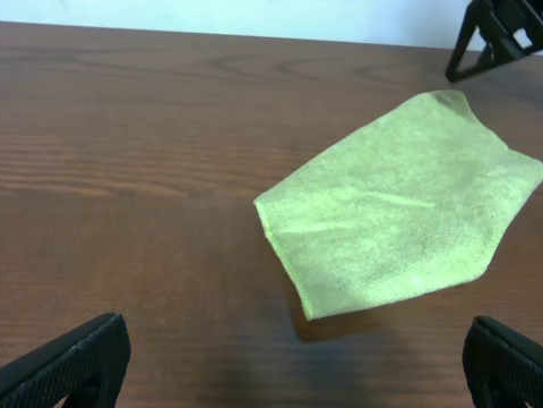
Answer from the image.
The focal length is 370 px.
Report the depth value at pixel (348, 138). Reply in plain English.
Roughly 38.4 centimeters.

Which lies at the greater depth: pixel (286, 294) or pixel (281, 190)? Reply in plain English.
It's pixel (281, 190).

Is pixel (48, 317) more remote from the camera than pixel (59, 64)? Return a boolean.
false

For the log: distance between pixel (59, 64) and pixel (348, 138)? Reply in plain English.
About 37.3 centimeters apart.

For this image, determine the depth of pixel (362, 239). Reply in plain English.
Depth: 28.6 centimeters.

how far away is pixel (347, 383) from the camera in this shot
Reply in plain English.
The depth is 21.6 centimeters.

